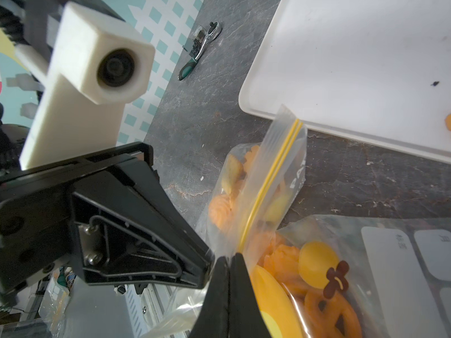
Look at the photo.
Distance and direction, both horizontal and vertical, from the gripper's aim to the bag at pixel (371, 277)? Tell me briefly. Answer: 8.8 cm right and 2.2 cm down in the tool frame.
Where does the white tray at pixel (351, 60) sit relative to the end effector, in its frame, along all three axes? Reply in plain English. Answer: 12.8 cm right, 9.0 cm up and 16.1 cm forward from the fingertips.
What's the along-axis gap between the gripper tips and the bag at pixel (371, 277)? Tell me briefly. Answer: 1.3 cm more.
